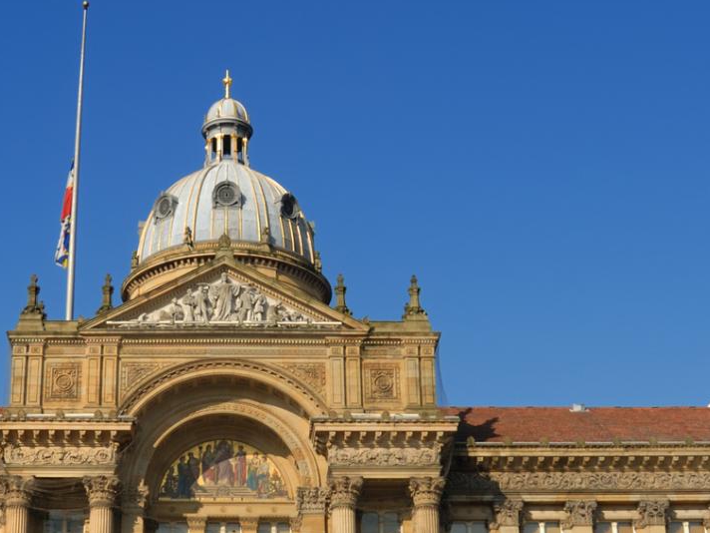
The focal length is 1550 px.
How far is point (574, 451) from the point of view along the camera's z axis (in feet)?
166

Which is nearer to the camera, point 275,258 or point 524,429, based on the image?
point 524,429

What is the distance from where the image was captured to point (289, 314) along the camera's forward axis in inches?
1955

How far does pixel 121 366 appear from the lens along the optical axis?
4846 cm

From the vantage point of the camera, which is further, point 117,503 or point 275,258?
point 275,258

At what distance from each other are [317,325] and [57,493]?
9777 millimetres

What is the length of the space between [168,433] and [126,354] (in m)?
2.84

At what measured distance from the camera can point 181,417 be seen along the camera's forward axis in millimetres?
48671

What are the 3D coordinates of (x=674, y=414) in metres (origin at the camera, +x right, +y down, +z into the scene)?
(11.56, 5.41, 56.91)

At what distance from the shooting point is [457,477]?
50301 mm

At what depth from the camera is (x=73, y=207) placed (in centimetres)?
5662

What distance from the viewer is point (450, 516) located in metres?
50.1

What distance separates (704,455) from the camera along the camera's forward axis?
168 feet

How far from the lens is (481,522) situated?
165ft

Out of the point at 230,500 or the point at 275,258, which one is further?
the point at 275,258

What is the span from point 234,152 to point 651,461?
28.8 meters

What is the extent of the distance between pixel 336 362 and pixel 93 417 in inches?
310

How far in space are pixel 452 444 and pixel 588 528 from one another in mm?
5162

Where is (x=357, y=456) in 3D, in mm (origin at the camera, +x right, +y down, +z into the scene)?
(73, 5827, 47278)

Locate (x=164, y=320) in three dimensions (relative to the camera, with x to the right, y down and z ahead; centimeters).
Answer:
(-614, 174, 4940)

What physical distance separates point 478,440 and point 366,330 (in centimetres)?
564
